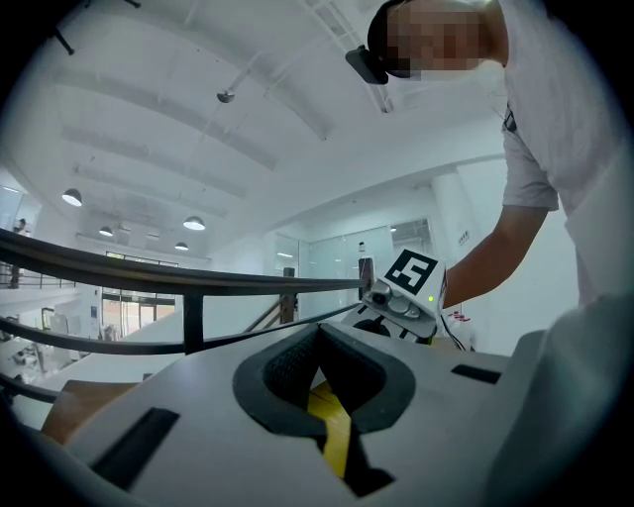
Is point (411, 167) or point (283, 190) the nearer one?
point (411, 167)

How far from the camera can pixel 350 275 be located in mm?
4140

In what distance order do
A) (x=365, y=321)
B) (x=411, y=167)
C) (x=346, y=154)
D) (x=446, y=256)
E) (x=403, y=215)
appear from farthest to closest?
(x=403, y=215)
(x=446, y=256)
(x=346, y=154)
(x=411, y=167)
(x=365, y=321)

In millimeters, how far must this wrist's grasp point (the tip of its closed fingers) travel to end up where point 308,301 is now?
4915

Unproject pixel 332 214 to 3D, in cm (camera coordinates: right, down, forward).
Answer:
(43.8, -121.7, 468.0)

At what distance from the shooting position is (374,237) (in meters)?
3.883

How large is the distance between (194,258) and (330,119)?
7.487 m

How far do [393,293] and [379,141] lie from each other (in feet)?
8.767

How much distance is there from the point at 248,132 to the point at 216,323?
4217 millimetres

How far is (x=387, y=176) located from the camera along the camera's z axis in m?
1.837

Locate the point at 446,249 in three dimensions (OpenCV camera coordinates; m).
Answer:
(2.917, -0.078, 2.825)

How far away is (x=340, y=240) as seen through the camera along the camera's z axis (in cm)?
445.1

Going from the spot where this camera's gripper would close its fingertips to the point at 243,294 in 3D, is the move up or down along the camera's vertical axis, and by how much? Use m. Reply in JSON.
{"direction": "down", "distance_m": 0.099}

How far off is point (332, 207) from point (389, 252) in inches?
80.54

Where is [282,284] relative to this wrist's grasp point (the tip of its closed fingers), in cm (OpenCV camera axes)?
(-16.7, 9.0, 53.8)

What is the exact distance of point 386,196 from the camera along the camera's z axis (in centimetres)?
376.4

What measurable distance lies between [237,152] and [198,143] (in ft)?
3.104

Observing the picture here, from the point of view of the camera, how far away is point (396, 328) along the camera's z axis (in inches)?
6.29

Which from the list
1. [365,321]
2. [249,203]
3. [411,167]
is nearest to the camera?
[365,321]

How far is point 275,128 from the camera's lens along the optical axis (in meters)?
2.470

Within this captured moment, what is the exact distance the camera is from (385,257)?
12.050 ft

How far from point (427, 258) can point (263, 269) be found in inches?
151.39

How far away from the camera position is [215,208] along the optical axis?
4.669m

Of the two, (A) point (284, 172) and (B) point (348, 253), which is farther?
(B) point (348, 253)

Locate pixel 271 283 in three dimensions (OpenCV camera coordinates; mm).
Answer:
(-194, 131, 603)

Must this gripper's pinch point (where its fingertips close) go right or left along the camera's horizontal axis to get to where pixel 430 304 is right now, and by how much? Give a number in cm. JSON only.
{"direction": "right", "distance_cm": 11.4}

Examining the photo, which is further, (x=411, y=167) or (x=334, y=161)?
(x=334, y=161)
